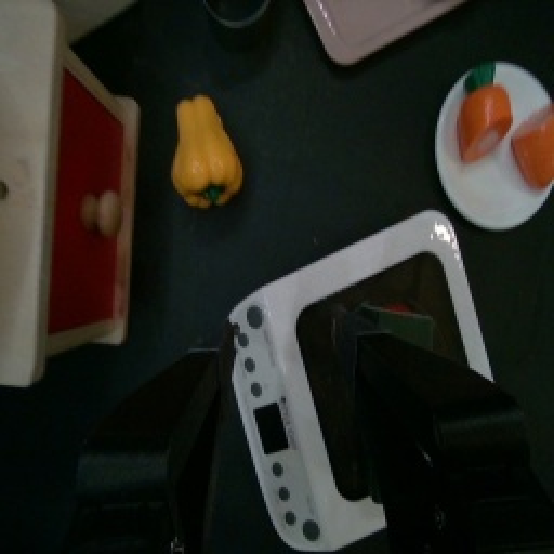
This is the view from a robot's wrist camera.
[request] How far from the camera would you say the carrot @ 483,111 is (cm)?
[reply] 25.2 cm
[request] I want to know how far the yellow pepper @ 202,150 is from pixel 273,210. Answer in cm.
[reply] 6.7 cm
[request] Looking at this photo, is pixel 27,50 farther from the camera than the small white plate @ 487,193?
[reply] no
